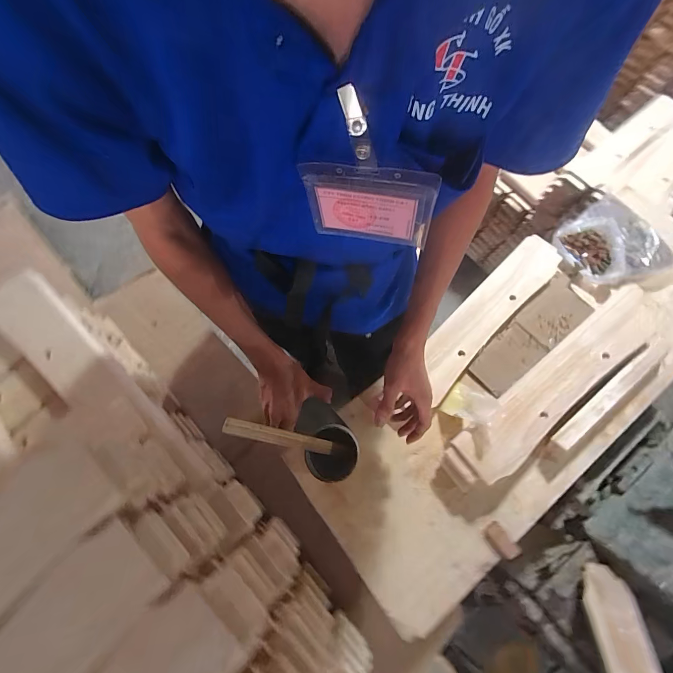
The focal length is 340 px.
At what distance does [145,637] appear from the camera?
28.2 centimetres

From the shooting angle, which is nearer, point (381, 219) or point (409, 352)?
point (381, 219)

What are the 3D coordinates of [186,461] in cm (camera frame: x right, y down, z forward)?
(-21.1, 17.6, 48.3)

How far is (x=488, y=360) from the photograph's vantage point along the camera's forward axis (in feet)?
2.126

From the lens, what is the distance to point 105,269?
1556 mm

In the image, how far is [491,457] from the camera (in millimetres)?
526

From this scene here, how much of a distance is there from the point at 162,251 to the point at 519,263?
0.639 m

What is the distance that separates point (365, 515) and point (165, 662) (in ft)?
1.107

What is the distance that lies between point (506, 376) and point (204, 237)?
1.852 ft

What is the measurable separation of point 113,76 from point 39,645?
1.407 ft

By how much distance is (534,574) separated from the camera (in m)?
0.664

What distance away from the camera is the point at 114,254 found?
1.591 m

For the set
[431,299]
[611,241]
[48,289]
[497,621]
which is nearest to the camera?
[431,299]

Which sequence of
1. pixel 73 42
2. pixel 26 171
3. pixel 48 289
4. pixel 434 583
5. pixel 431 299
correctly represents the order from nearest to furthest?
pixel 73 42 → pixel 26 171 → pixel 431 299 → pixel 434 583 → pixel 48 289

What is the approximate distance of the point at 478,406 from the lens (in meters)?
0.580

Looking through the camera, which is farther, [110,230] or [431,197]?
[110,230]

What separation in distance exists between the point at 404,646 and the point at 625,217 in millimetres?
946

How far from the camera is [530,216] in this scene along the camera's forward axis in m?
1.117

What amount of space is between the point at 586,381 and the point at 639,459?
27.3cm

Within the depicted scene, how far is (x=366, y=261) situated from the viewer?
40.7 centimetres

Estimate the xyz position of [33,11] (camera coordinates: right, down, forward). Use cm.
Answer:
(-14.3, -15.3, 16.2)

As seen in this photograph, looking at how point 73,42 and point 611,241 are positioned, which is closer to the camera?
point 73,42

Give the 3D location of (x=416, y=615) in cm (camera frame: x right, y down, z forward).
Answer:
(12.0, 41.7, 51.3)
